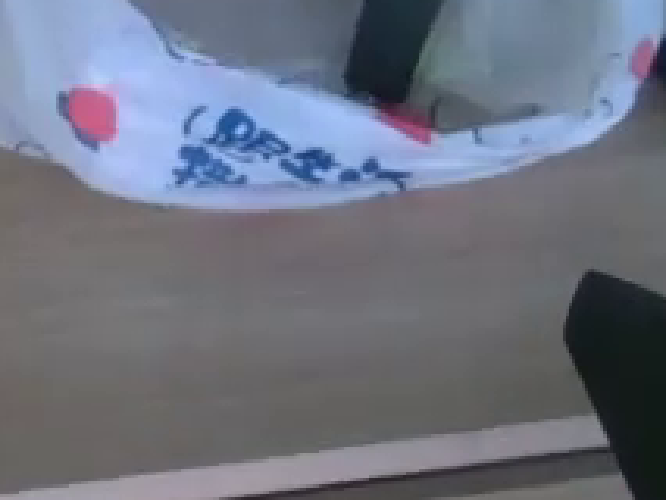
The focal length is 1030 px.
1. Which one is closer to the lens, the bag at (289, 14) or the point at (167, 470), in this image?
The point at (167, 470) is closer.
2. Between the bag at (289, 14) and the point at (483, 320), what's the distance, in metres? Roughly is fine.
Around 0.20 metres.
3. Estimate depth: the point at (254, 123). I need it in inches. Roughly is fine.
Depth: 16 inches.
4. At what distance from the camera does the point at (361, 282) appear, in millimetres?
I'd estimate 466 millimetres.
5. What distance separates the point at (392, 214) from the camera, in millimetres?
496 millimetres or so.
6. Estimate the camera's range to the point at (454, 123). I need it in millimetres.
535 millimetres or so.
